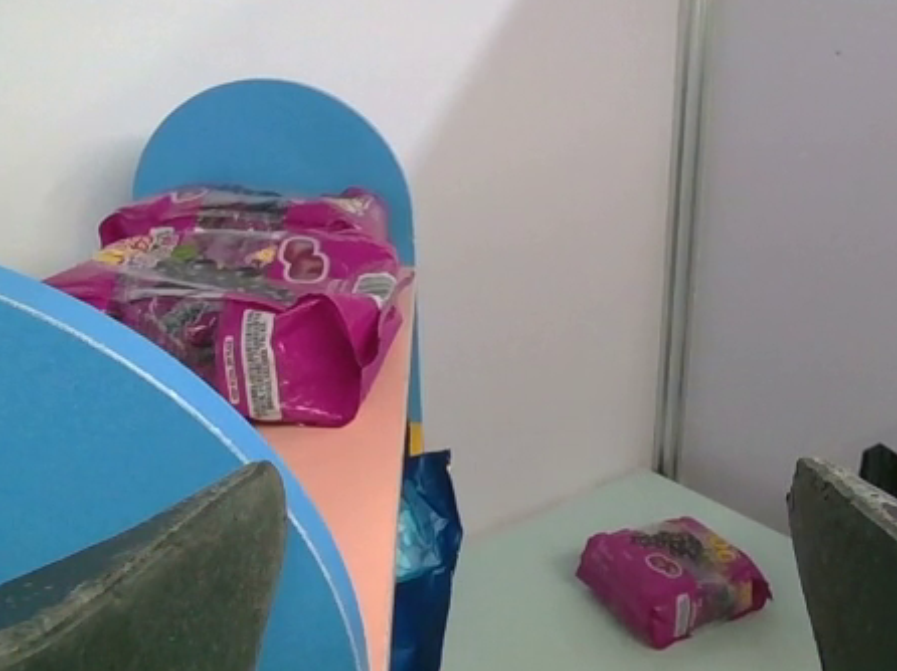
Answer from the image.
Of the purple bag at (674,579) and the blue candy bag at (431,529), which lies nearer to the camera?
The blue candy bag is nearer the lens.
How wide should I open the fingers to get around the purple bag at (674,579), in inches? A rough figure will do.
roughly 6 inches
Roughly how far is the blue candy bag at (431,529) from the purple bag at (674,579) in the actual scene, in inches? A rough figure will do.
approx 18 inches
